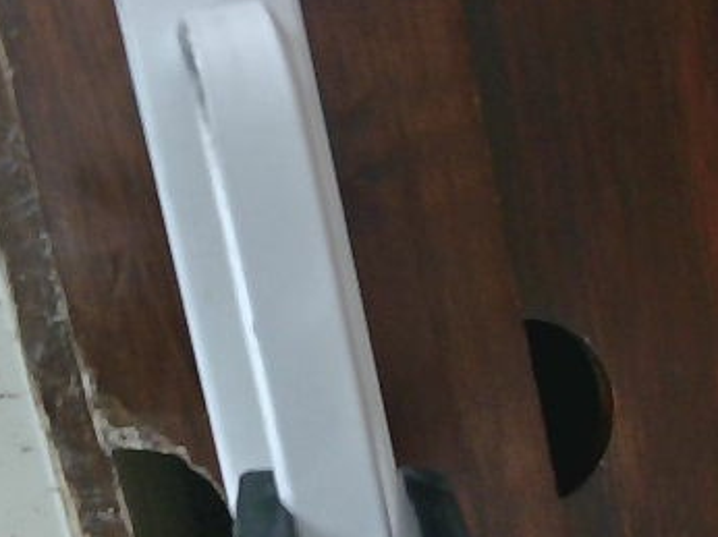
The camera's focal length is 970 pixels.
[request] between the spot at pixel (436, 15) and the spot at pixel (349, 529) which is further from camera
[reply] spot at pixel (436, 15)
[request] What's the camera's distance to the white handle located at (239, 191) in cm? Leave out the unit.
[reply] 14.2
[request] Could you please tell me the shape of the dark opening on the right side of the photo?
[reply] It is shaped like a half circle.
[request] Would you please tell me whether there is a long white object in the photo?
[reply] Yes, there is a long white object in the photo.
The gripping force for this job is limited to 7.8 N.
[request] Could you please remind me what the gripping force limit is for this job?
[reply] The gripping force limit for this job is 7.8 N.
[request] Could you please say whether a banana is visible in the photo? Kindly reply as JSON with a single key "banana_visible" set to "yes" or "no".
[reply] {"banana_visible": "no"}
